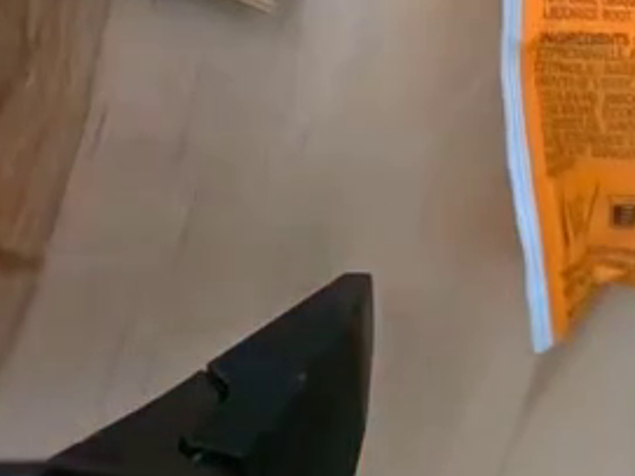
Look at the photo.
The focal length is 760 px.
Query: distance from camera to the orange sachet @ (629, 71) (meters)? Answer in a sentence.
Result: Looking through the camera, the orange sachet @ (629, 71) is about 0.115 m away.
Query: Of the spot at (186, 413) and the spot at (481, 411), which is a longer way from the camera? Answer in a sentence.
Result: Given the spot at (186, 413) and the spot at (481, 411), the farther one from the lens is the spot at (481, 411).
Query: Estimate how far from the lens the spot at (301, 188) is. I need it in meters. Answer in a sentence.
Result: Measured from the camera, the spot at (301, 188) is 0.111 m away.
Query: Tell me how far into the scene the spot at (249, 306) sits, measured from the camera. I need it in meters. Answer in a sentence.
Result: The spot at (249, 306) is at a depth of 0.113 m.
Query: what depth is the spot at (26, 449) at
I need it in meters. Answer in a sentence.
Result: The camera is separated from the spot at (26, 449) by 0.107 m.
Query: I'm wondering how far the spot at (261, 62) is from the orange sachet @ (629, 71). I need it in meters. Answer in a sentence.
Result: Measured in 3D, the distance from the orange sachet @ (629, 71) to the spot at (261, 62) is 0.058 m.
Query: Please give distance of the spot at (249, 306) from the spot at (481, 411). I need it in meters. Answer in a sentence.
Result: The vector from the spot at (249, 306) to the spot at (481, 411) has a length of 0.052 m.
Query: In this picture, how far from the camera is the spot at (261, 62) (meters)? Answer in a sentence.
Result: The distance from the camera to the spot at (261, 62) is 0.103 m.
